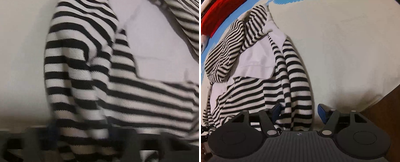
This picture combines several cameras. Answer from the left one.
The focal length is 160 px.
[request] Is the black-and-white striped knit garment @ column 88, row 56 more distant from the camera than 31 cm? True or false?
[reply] False.
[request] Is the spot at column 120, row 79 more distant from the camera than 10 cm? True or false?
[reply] True.
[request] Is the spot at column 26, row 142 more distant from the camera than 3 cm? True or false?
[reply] True.
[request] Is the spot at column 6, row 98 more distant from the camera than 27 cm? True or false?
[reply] False.
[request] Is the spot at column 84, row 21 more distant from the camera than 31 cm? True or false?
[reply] False.
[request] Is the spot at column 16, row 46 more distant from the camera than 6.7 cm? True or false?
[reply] True.
